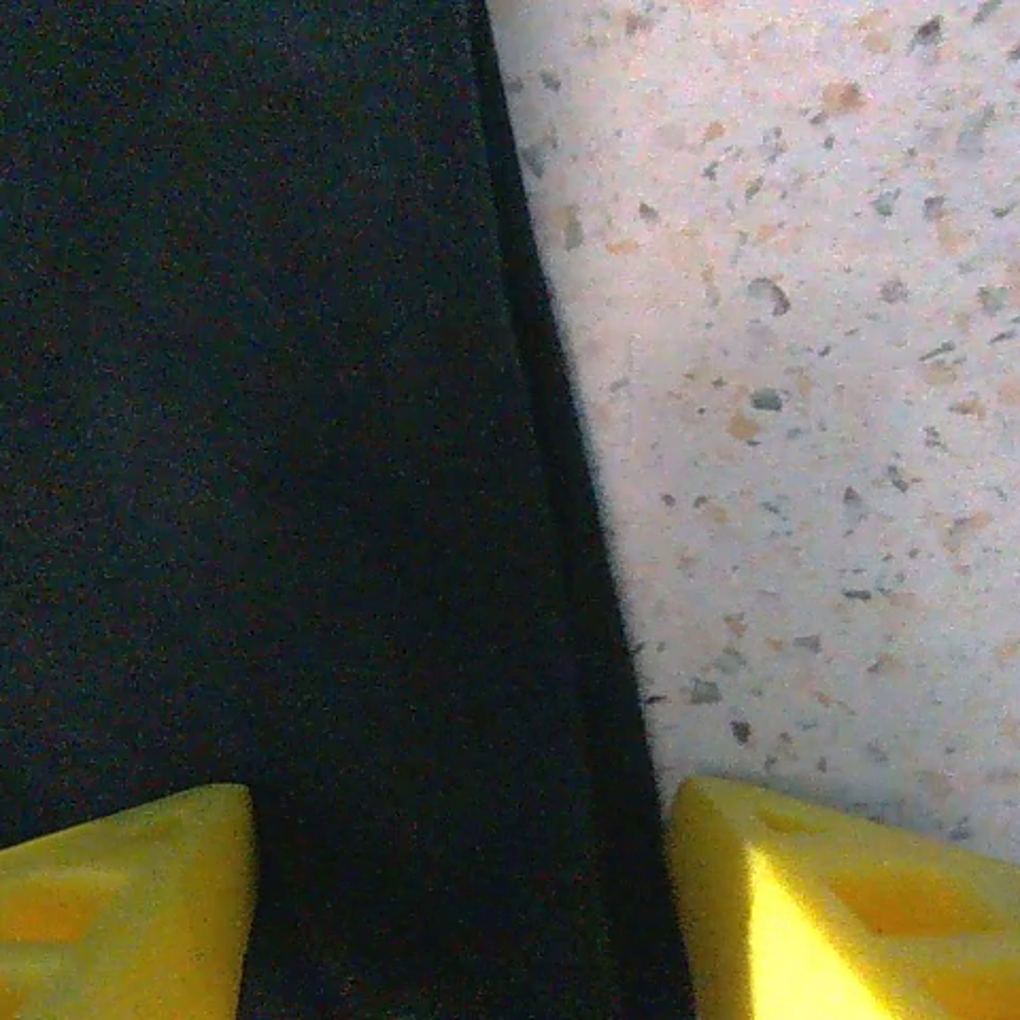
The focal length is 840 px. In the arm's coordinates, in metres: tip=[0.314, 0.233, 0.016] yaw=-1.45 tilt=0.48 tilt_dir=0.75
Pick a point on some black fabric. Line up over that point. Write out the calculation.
Black fabric: at (164, 498)
Going straight down, the gripper lands at: (479, 808)
Offset right in the image ≈ -0.041 m
Offset up in the image ≈ 0.037 m
Image right, in the arm's axes = (cos(yaw), sin(yaw)) = (cos(-1.45), sin(-1.45)) = (0.121, -0.993)
Image up, in the arm's axes = (-sin(yaw), cos(yaw)) = (0.993, 0.121)
Move = offset right * image right + offset up * image up = -0.041 * (0.121, -0.993) + 0.037 * (0.993, 0.121) = (0.032, 0.045) m
Goal = tip + move = (0.314, 0.233) + (0.032, 0.045) = (0.346, 0.278) m
Distance to move = sqrt(0.032^2 + 0.045^2) = 0.055 m
Already lined up (within 0.02 m)? 0.055 >= 0.02, so no
